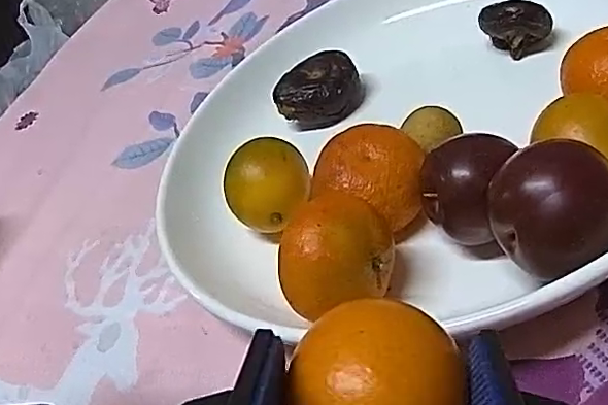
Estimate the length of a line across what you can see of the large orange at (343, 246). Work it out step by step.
Physical span ≈ 3.7 cm
Edges: (279, 269), (390, 231)
Span in the image = √((390 − 279)² + (269 − 231)²) = 117 px
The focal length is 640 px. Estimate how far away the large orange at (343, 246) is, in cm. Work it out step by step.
Distance = focal length × physical span / span in the image = 640 × 3.7 / 117 = 20.2 cm
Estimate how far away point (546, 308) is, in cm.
16.4
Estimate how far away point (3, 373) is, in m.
0.278
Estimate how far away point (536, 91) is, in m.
0.278
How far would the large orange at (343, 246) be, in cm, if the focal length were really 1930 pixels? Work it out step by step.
Distance = focal length × physical span / span in the image = 1930 × 3.7 / 117 = 61.0 cm
